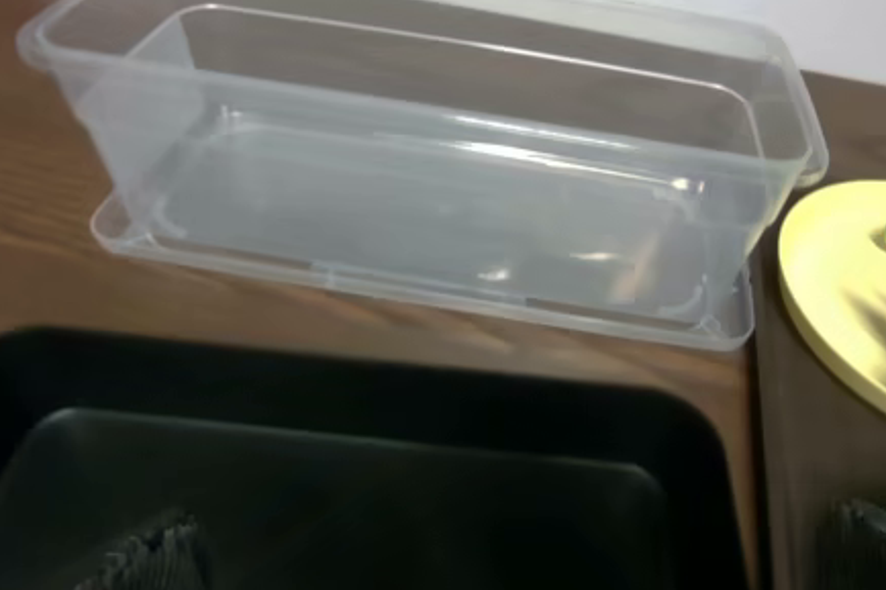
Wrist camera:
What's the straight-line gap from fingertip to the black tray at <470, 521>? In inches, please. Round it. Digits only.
6
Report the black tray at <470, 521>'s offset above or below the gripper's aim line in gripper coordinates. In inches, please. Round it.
down by 4
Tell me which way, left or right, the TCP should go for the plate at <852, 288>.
right
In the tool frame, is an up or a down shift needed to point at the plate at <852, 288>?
down
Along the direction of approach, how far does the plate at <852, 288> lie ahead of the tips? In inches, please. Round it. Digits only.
10
